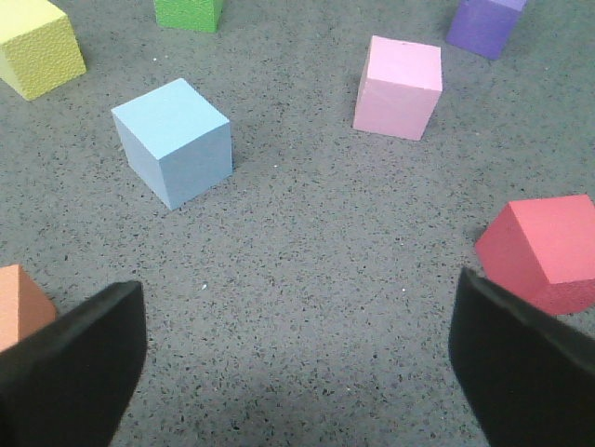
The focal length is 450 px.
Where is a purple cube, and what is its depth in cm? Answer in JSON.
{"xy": [482, 25], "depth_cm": 48.1}
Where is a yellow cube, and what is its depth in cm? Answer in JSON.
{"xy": [40, 53], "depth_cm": 38.7}
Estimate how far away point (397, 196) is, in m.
0.379
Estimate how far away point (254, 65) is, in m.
0.462
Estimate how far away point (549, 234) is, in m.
0.295
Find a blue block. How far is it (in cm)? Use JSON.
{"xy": [174, 135], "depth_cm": 31.6}
